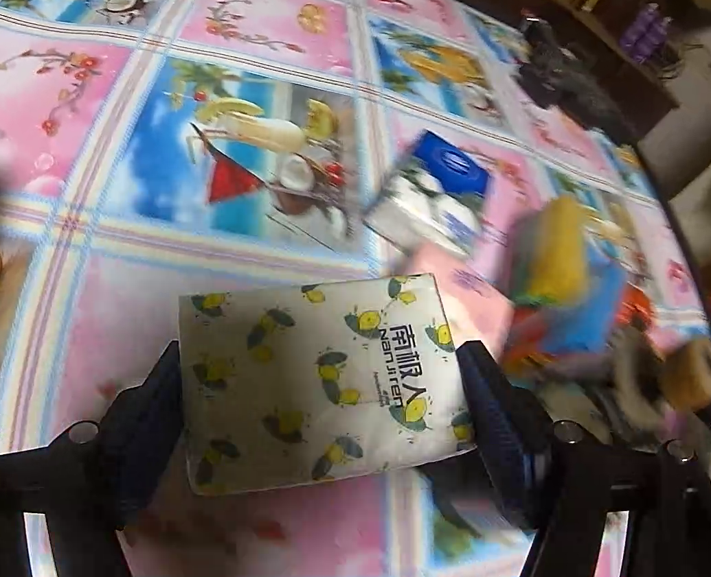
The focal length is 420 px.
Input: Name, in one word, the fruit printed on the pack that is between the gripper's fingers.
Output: Lemon
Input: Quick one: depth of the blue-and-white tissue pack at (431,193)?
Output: approximately 0.210 m
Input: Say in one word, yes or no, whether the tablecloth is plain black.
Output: No
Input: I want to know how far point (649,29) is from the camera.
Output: approximately 0.985 m
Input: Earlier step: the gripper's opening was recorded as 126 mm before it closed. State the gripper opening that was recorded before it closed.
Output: The recorded gripper opening was 126 mm.
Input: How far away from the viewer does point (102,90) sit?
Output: approximately 0.186 m
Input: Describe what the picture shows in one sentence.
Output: A black gripper holds a white pack with a lemon pattern above a table with a colourful tropical-print tablecloth, with several other items lying nearby.
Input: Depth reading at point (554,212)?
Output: approximately 0.232 m
